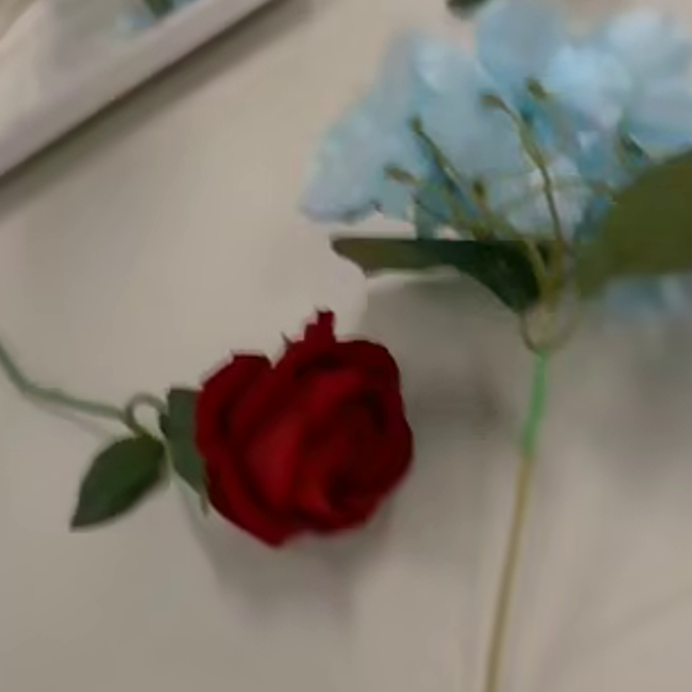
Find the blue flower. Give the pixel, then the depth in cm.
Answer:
(504,125), 30.1 centimetres
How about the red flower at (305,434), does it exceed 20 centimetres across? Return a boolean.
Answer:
false
